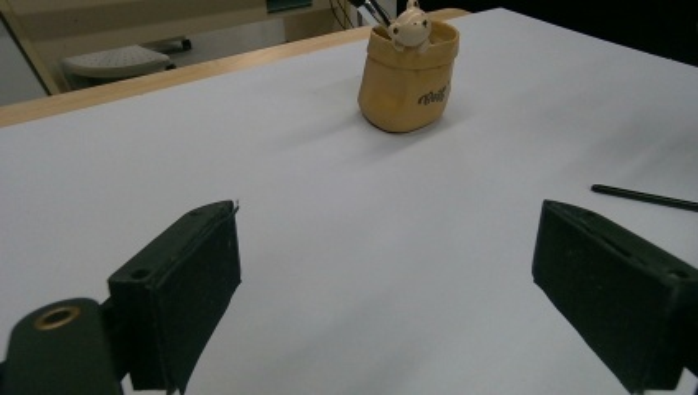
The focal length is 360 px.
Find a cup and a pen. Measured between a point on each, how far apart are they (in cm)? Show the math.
Cup: at (407, 78), depth ≈ 29.0 cm
Pen: at (642, 198), depth ≈ 26.5 cm
Difference in the image plane ≈ 19.8 cm
Depth difference = 29.0 - 26.5 = 2.5 cm
Total distance = sqrt(difference in the image plane^2 + depth difference^2) = sqrt(19.8^2 + 2.5^2) = 20.0 cm
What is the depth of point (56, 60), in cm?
114.0
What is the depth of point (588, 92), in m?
0.396
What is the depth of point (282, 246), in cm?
22.7
